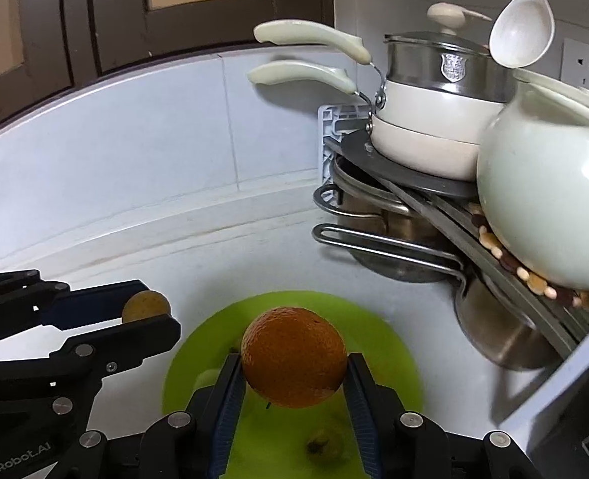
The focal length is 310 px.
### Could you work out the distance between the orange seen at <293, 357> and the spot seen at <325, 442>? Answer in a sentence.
I get 5.3 inches.

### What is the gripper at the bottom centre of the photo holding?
A round orange fruit

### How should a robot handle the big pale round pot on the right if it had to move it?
Support it firmly from both sides, keep it upright and set it down gently.

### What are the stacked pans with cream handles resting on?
A dark metal rack

